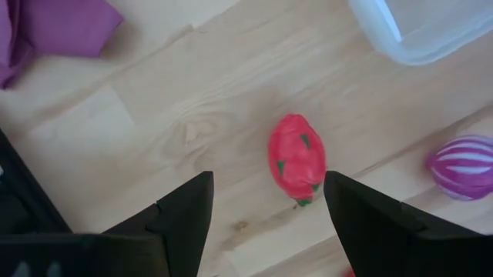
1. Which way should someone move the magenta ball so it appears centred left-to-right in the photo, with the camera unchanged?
left
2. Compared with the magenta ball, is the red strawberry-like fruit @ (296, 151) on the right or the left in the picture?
left
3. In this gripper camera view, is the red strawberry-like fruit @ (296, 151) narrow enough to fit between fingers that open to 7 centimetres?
yes
